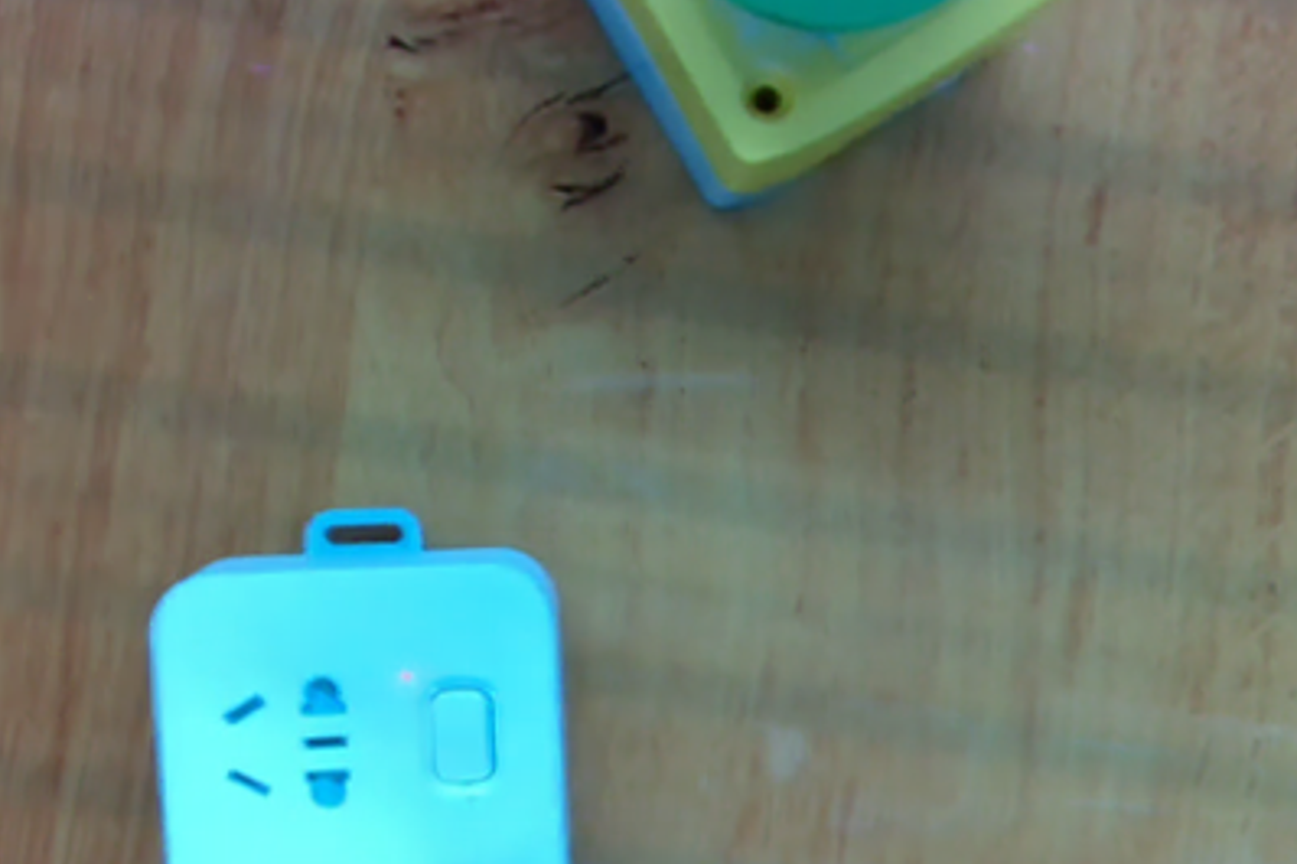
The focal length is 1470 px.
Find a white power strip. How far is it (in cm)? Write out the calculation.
Position in the image: (356, 656)
Edge pixels: (159, 779), (562, 750)
Span in the image = √((562 − 159)² + (779 − 750)²) = 404 px
Real span ≈ 7.4 cm
Depth = focal length × real span ÷ span in the image = 1470 × 7.4 ÷ 404 = 26.9 cm
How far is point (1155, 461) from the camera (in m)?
0.307
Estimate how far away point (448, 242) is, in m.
0.296
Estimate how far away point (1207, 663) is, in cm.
31.2
